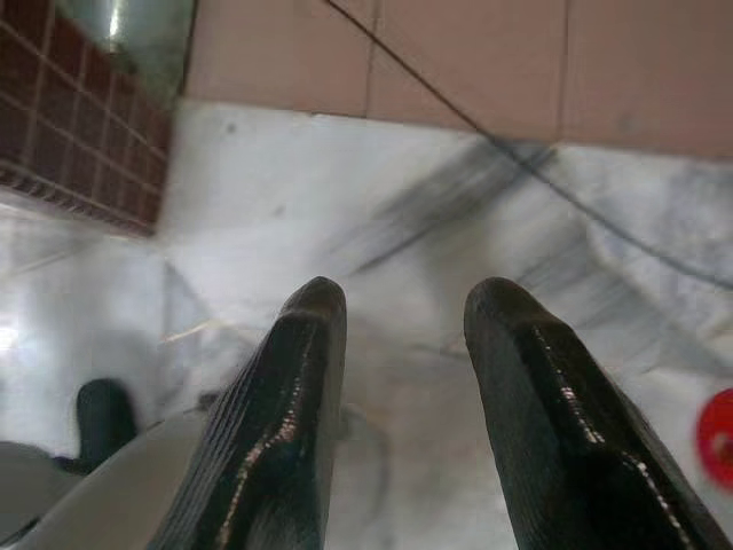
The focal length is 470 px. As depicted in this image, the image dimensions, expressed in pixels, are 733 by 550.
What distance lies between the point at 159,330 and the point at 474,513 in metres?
0.52

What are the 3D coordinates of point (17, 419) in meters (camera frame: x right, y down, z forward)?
(-0.485, 0.208, 0.636)

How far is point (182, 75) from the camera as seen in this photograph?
68.9cm

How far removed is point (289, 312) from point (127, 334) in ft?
2.18

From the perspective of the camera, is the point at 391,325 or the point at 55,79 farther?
the point at 391,325

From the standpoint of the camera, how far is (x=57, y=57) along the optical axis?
16.53 inches

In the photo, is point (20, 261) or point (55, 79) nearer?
point (55, 79)

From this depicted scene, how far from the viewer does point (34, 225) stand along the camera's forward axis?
2.150 ft

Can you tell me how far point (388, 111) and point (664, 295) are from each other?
1.623ft

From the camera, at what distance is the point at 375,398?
2.149 ft

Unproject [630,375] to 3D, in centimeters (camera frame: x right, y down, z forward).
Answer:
(38.3, 15.4, 67.1)

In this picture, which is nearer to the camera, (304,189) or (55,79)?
(55,79)

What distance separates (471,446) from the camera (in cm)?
65.5

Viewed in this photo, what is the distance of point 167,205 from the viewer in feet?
2.18

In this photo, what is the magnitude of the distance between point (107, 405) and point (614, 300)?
0.73 metres

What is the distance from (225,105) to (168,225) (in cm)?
19.4

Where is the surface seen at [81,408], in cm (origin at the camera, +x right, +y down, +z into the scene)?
(-38.9, 18.9, 62.4)

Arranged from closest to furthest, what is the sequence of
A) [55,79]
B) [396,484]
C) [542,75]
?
1. [55,79]
2. [396,484]
3. [542,75]

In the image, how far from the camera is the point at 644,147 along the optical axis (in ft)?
2.40

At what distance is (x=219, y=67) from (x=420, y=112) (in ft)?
1.02

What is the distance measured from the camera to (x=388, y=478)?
64.8 centimetres

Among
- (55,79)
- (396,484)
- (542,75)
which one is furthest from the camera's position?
(542,75)

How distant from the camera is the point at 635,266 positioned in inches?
27.02
